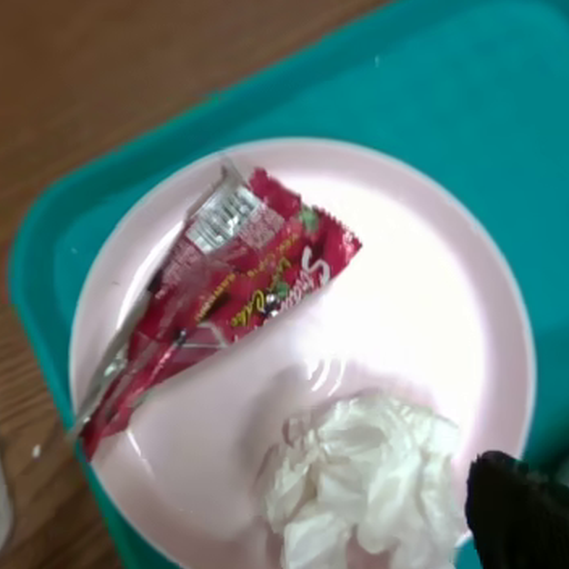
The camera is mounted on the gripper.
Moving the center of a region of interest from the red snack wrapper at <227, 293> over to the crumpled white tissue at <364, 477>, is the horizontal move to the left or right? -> right
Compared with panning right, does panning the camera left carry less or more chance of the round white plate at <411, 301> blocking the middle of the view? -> less
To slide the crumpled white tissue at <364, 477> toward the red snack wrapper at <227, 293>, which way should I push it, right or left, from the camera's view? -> left
